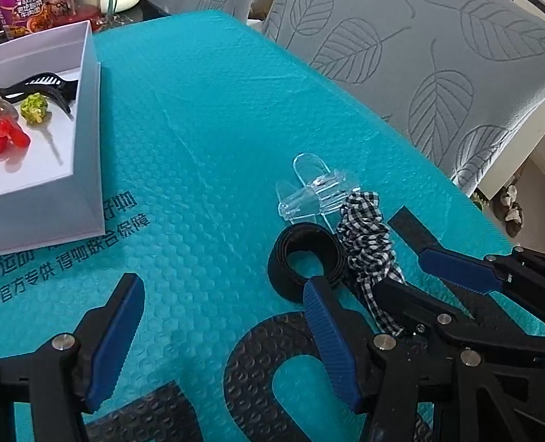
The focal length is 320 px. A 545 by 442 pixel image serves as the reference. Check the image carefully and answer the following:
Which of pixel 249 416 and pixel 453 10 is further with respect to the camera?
pixel 453 10

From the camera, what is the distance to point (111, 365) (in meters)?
0.07

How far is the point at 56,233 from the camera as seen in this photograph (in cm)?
16.0

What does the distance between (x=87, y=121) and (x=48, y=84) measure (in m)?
0.10

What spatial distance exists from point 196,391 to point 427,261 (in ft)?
0.50

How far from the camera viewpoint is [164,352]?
15.0cm

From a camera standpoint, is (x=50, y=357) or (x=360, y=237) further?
(x=360, y=237)

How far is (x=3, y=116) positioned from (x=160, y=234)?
0.595 ft

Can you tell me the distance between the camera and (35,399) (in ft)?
0.16

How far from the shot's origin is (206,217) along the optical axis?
0.20m

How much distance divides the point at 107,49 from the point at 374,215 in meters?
0.33

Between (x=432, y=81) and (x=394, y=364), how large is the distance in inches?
15.18

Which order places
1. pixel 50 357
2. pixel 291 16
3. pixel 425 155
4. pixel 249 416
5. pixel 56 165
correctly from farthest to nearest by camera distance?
pixel 291 16, pixel 425 155, pixel 56 165, pixel 249 416, pixel 50 357

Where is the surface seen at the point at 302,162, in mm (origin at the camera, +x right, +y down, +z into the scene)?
(24, -44, 239)

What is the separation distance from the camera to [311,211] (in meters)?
0.20

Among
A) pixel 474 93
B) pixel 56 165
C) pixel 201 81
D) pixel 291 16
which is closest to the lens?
pixel 56 165

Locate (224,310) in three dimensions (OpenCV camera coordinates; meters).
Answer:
(-0.025, 0.050, 0.169)

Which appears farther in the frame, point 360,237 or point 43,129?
point 43,129

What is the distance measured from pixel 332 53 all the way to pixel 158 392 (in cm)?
44.3

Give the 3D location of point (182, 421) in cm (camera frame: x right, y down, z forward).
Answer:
(-4.1, 10.3, 13.2)

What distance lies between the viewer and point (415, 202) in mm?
234

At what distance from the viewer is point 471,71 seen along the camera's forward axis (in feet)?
1.00

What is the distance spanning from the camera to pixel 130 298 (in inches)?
3.81
